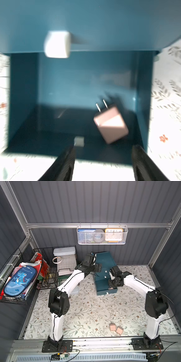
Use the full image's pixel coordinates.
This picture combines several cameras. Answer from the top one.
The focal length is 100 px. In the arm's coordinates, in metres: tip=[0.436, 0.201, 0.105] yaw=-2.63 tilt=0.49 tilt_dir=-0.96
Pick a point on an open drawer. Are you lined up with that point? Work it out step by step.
Open drawer: at (23, 96)
Spot straight below the gripper: (108, 127)
Gap right in the picture: about -0.132 m
Gap up in the picture: about 0.044 m
Picture right, in the arm's axes = (cos(yaw), sin(yaw)) = (cos(-2.63), sin(-2.63)) = (-0.872, -0.490)
Picture up, in the arm's axes = (-sin(yaw), cos(yaw)) = (0.490, -0.872)
Move = gap right * picture right + gap up * picture up = -0.132 * (-0.872, -0.490) + 0.044 * (0.490, -0.872) = (0.137, 0.026) m
Target = tip + move = (0.436, 0.201) + (0.137, 0.026) = (0.573, 0.227) m
Length of the move = sqrt(0.137^2 + 0.026^2) = 0.139 m
Lined up (within 0.02 m)? 0.139 >= 0.02, so no
